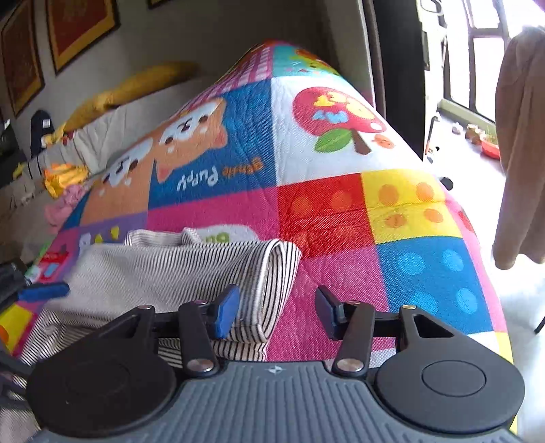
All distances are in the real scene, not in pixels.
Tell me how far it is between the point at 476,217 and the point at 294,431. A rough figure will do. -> 1513 millimeters
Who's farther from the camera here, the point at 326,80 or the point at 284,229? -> the point at 326,80
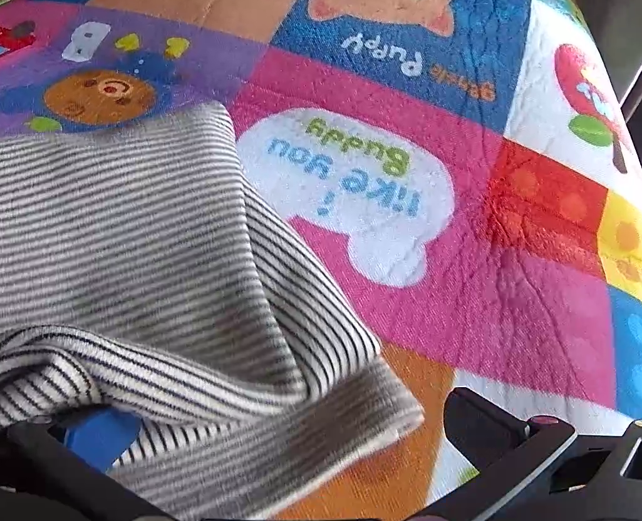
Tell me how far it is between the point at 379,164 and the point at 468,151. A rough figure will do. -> 69 millimeters
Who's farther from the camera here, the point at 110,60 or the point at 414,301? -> the point at 110,60
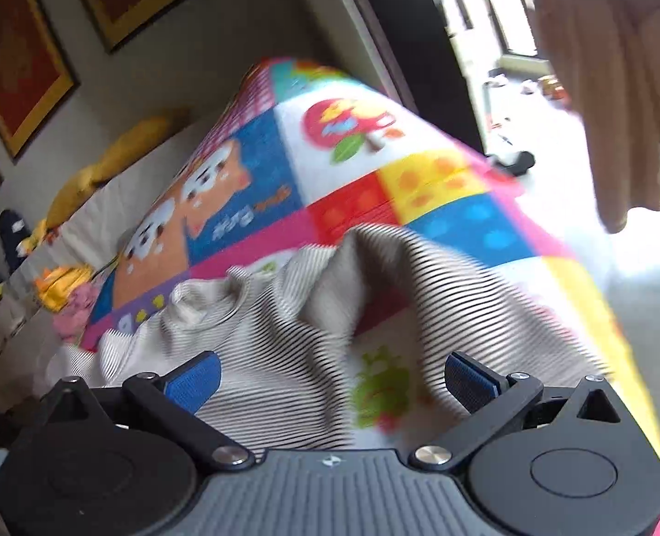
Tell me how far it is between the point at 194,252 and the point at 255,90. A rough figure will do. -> 325 millimeters
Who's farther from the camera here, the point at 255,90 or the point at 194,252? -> the point at 255,90
